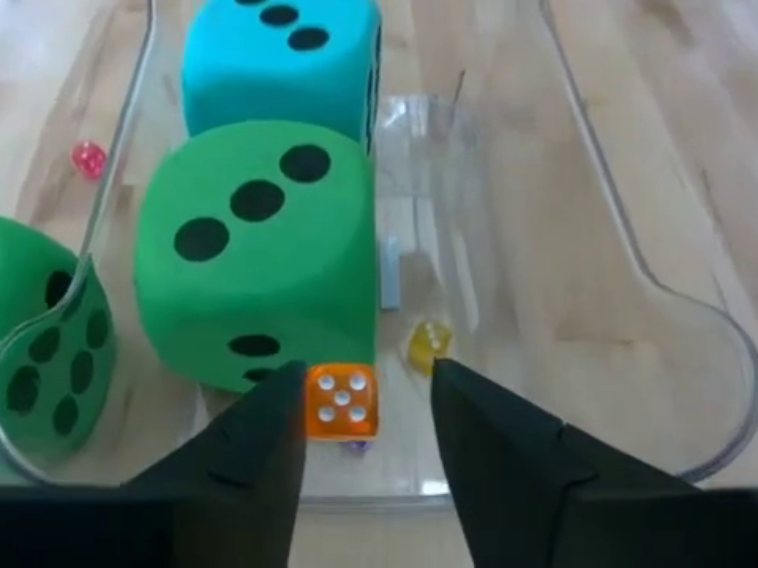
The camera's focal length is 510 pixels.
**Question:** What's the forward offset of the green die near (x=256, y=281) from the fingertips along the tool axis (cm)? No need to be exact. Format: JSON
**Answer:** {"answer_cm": 4}

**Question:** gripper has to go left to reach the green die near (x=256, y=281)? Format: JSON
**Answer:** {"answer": true}

